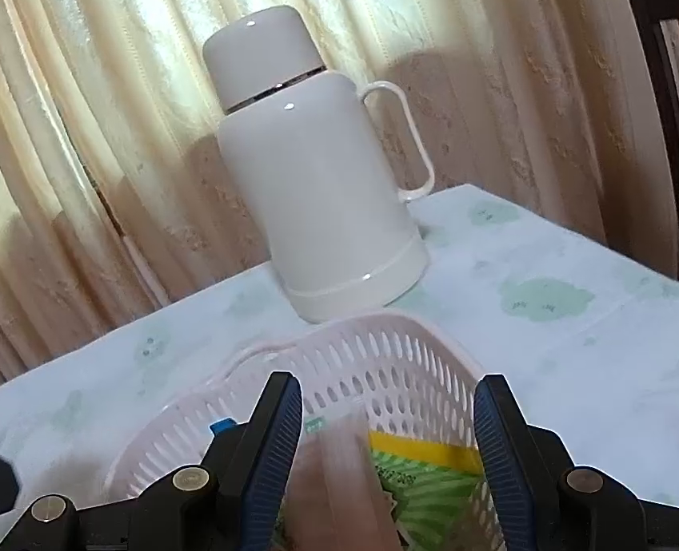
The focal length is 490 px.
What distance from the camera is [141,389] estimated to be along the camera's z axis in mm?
426

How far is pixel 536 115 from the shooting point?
958 millimetres

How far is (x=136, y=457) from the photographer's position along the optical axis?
0.213 meters

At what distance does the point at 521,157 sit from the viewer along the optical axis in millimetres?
985

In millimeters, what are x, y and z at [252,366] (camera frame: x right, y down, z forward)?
(-44, 46, 241)

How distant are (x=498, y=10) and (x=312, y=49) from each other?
0.711 m

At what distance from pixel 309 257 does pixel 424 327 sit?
7.45 inches

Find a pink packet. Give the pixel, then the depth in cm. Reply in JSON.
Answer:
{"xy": [343, 539], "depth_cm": 14.8}

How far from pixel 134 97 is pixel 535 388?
2.730ft

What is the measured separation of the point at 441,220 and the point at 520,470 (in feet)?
1.362

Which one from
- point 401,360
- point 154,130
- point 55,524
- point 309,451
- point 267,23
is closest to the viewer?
point 55,524

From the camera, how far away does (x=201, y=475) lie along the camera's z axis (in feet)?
0.268

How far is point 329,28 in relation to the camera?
2.635ft

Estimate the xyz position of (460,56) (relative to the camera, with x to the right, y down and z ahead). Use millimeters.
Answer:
(239, -444, 905)

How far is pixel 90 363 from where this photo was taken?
51.0cm

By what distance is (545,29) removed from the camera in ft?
2.827

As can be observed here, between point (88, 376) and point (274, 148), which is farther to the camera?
point (88, 376)

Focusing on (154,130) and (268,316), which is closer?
(268,316)
